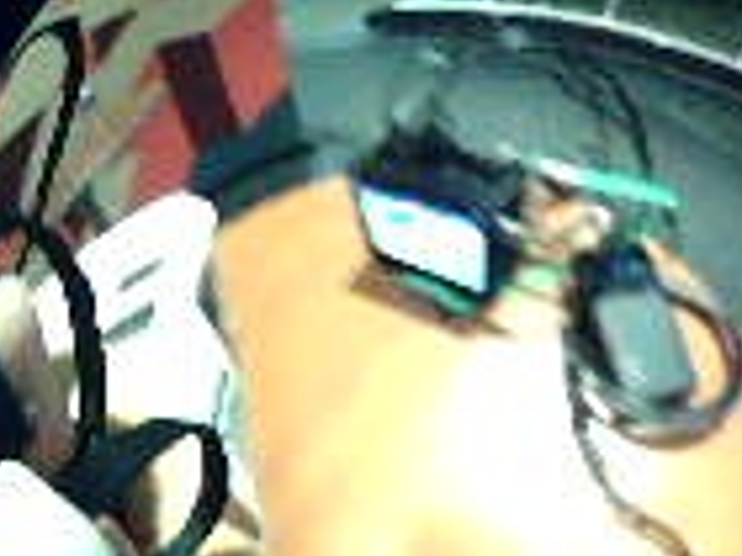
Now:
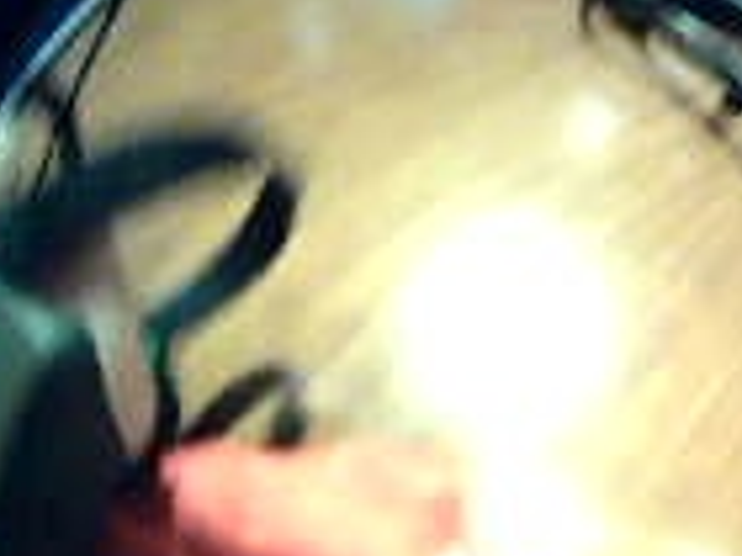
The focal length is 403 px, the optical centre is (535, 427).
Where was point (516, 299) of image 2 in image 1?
out of view
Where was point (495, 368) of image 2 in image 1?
out of view
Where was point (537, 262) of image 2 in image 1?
out of view
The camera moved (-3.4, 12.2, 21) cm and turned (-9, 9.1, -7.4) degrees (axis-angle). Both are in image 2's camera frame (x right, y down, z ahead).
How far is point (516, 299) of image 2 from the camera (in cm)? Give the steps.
Match in image 1: out of view, so can't triangulate
Estimated depth ≈ 6.5 cm
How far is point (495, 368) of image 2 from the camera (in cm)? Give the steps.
Match in image 1: out of view, so can't triangulate
Estimated depth ≈ 6.2 cm
